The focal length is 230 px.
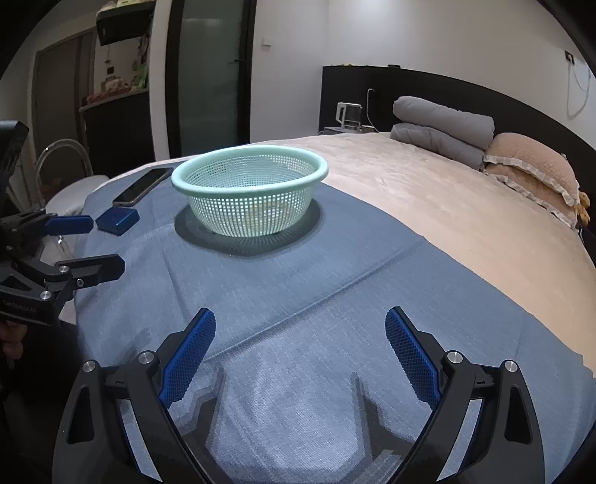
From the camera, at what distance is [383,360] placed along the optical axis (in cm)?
15.1

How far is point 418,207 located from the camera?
0.37m

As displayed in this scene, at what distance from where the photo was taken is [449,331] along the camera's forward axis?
168mm

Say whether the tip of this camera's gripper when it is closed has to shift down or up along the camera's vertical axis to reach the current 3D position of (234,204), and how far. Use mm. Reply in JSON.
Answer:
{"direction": "up", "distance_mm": 79}

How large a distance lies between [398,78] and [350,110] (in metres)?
0.51

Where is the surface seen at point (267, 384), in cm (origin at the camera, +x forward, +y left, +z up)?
(13.4, 2.0, -9.2)

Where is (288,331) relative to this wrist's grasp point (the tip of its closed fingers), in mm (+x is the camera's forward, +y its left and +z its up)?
(42, 8, -29)

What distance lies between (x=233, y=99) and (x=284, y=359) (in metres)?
1.88

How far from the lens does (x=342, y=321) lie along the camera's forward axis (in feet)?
0.59

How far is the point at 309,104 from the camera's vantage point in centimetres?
192.6

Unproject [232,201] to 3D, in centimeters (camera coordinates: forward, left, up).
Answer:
(21.8, 6.4, 4.6)

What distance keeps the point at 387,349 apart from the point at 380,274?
8.8 centimetres

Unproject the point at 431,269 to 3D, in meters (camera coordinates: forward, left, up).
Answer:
(0.237, -0.158, -0.026)

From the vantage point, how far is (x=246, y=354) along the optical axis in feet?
0.50

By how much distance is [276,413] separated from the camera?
118mm

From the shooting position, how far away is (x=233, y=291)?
20.1 cm

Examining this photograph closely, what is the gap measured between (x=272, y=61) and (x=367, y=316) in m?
2.07

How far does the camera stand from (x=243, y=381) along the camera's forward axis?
13.4cm

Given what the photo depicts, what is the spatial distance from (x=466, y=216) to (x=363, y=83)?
1.82 meters

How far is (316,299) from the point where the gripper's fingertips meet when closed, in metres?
0.07

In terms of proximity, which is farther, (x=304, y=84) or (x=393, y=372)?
(x=304, y=84)

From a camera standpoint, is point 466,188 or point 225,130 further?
point 225,130

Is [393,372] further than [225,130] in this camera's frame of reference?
No

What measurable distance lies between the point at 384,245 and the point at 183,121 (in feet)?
5.49

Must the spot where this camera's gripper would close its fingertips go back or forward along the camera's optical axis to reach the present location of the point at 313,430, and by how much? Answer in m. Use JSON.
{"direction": "back", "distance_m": 0.020}

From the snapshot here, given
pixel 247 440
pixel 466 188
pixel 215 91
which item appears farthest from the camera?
pixel 215 91

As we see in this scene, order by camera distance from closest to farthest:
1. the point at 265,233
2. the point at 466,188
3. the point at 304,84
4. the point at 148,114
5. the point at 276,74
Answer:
the point at 265,233
the point at 466,188
the point at 148,114
the point at 276,74
the point at 304,84
